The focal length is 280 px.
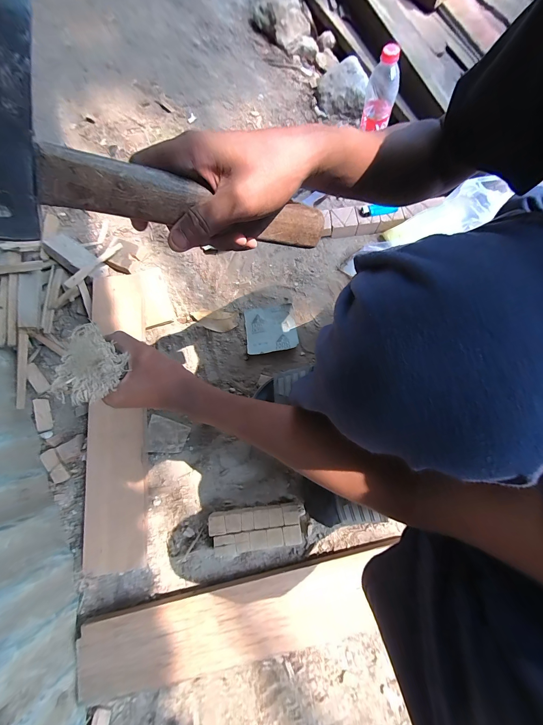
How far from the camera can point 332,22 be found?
805mm

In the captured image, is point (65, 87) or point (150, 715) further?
point (65, 87)

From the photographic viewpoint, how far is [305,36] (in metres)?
0.80

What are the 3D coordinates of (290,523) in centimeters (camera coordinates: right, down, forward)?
(3.5, 29.1, 51.7)

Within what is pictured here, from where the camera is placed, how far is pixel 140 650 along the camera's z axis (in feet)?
1.54

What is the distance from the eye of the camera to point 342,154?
0.698ft

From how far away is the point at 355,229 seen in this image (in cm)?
64.5

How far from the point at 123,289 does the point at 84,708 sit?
0.73 m

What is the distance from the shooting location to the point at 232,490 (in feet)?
1.86

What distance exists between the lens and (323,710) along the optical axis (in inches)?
18.63

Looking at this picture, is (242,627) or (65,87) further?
(65,87)

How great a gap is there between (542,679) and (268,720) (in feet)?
1.84

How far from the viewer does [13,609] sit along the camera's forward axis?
1.370 ft

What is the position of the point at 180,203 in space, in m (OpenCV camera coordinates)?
(-0.062, -0.109, 0.189)

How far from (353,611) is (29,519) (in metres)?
0.57

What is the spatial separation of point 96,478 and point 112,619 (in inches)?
8.95

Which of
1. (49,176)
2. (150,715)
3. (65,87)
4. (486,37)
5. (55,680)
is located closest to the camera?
(49,176)

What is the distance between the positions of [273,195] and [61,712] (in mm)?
753

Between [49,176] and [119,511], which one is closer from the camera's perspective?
[49,176]

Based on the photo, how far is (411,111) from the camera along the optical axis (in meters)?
0.69

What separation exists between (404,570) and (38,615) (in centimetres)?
54.8

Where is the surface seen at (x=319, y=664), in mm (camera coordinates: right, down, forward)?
(81, 505, 485)

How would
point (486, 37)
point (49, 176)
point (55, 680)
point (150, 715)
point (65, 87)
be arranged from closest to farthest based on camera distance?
point (49, 176) → point (55, 680) → point (150, 715) → point (486, 37) → point (65, 87)
